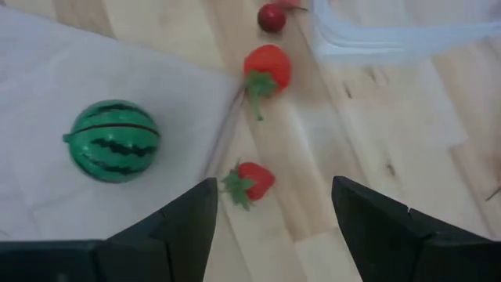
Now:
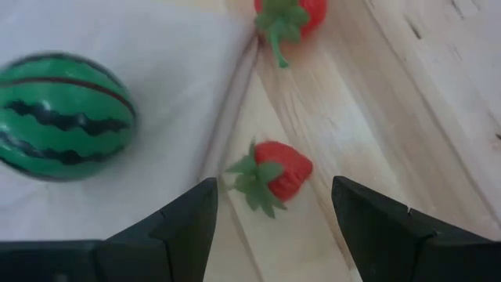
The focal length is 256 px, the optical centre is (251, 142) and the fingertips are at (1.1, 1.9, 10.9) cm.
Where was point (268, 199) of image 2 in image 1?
[245, 200]
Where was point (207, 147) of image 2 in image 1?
[207, 164]
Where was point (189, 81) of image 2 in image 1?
[197, 118]
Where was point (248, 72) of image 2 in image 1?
[237, 111]
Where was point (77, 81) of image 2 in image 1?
[131, 124]
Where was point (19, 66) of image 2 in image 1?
[94, 114]
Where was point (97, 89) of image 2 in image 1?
[142, 128]
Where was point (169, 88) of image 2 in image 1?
[182, 121]
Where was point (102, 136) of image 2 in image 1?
[144, 157]
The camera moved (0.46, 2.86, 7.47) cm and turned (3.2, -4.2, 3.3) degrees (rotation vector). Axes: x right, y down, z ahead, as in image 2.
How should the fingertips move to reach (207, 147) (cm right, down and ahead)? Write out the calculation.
Match in image 1: (207, 164)
Lens distortion: small
Corrected for the turn = (207, 164) rotated by (-3.2, 4.2, -3.3) degrees = (228, 180)
Shift in y = 180 − 147 = 33 px
Pixels from centre = 180 − 142 = 38 px
Depth = (focal length × move down − pixels from centre × move ahead) ÷ shift = (256 × 2.86 − 38 × 7.47) ÷ 33 = (732.16 − 283.86) ÷ 33 = 448.3 ÷ 33 = 13.6 cm
Right of the camera = (x − centre x) × depth ÷ focal length = (207 − 251) × 13.6 ÷ 256 = -2.3 cm
Down from the camera = (y − centre y) × depth ÷ focal length = (147 − 142) × 13.6 ÷ 256 = 0.3 cm
From the fingertips = (right, down, depth) − fingertips = (-2.3, 0.3, 13.6) − (1.1, 1.9, 10.9) = (-3.4, -1.6, 2.7) cm
If I closed now, would that point be between the fingertips? no
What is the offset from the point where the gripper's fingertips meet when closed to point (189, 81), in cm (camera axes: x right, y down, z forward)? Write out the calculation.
Match in image 1: (197, 118)
Lens distortion: small
Corrected for the turn = (197, 118) rotated by (-3.2, 4.2, -3.3) degrees = (216, 135)
Shift in y = 135 − 81 = 54 px
Pixels from centre = 135 − 142 = -7 px
Depth = (focal length × move down − pixels from centre × move ahead) ÷ shift = (256 × 2.86 − (-7) × 7.47) ÷ 54 = (732.16 − (-52.29)) ÷ 54 = 784.45 ÷ 54 = 14.5 cm
Right of the camera = (x − centre x) × depth ÷ focal length = (189 − 251) × 14.5 ÷ 256 = -3.5 cm
Down from the camera = (y − centre y) × depth ÷ focal length = (81 − 142) × 14.5 ÷ 256 = -3.5 cm
From the fingertips = (right, down, depth) − fingertips = (-3.5, -3.5, 14.5) − (1.1, 1.9, 10.9) = (-4.6, -5.4, 3.6) cm
If I closed now, would that point be between the fingertips? no
